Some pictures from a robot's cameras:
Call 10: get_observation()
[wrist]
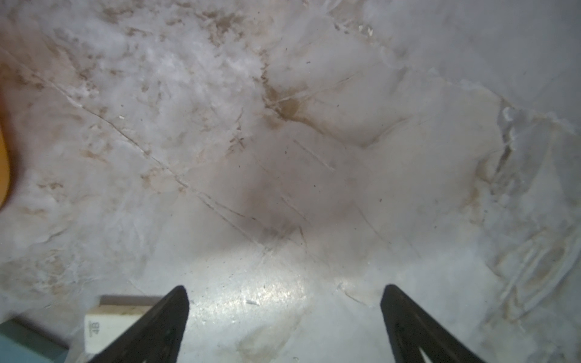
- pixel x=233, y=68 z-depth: 12 cm
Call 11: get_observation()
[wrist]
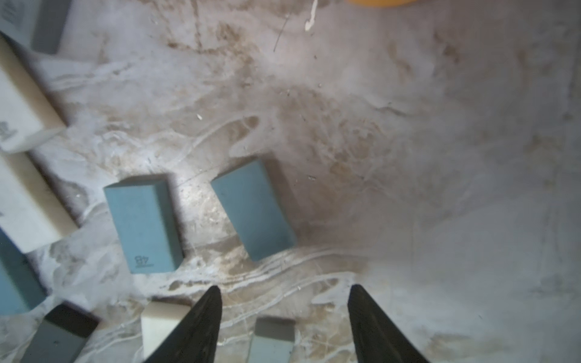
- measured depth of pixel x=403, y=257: 11 cm
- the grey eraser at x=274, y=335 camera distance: 12 cm
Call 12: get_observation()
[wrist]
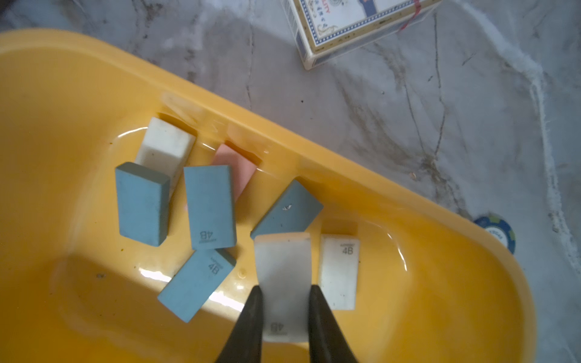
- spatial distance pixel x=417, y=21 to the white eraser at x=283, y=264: 16 cm
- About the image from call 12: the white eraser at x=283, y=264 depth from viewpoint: 8 cm
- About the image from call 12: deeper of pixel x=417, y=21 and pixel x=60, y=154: pixel x=417, y=21
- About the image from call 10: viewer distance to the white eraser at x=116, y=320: 12 cm
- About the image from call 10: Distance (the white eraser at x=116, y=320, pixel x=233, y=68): 16 cm
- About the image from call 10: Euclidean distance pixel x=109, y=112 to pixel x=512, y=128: 25 cm
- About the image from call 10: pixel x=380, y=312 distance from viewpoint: 13 cm
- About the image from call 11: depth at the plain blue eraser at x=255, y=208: 9 cm
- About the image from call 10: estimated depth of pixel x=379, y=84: 12 cm
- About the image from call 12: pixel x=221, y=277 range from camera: 12 cm
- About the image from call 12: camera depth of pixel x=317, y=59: 12 cm
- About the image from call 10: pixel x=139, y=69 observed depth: 12 cm
